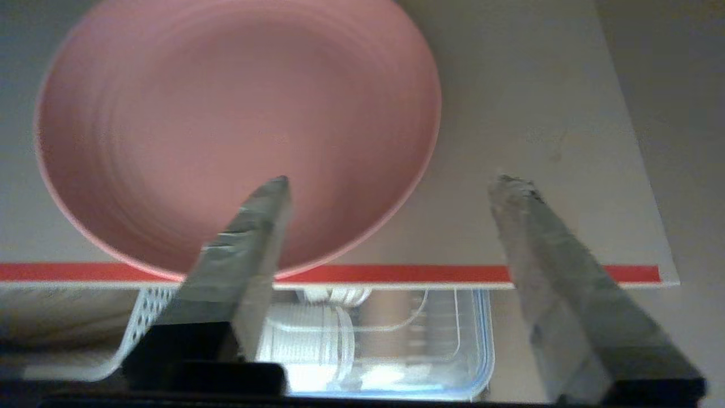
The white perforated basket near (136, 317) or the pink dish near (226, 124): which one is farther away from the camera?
That's the white perforated basket.
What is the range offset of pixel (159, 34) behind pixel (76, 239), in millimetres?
My estimate is 34 mm.
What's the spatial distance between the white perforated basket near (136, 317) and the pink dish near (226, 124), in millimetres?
~293 mm
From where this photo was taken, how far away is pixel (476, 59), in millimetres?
Around 245 mm.
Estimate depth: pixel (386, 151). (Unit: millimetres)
About 204 mm from the camera.
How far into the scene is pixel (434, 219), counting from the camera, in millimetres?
200 mm or so.
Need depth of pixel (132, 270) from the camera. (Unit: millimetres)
That's 183 mm.
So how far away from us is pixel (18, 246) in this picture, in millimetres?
Maybe 184 mm.
